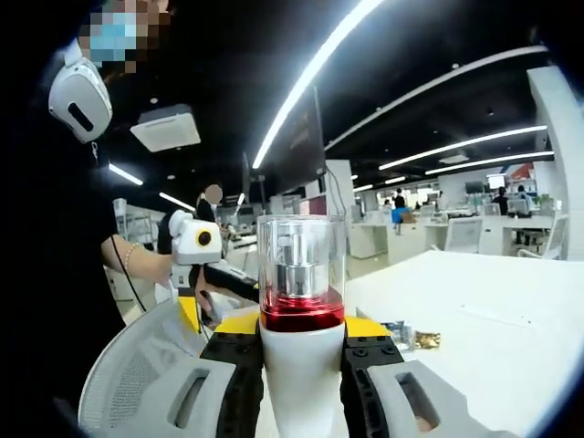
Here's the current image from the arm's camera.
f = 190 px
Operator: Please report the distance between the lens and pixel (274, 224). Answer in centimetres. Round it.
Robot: 8 cm.
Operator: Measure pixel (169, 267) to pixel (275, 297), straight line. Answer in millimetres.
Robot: 270 mm.
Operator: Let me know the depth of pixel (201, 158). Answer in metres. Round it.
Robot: 3.78 m.
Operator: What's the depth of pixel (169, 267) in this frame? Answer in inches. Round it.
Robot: 10 in.
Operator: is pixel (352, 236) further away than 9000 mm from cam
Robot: No.
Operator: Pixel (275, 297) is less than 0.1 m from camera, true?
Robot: Yes.
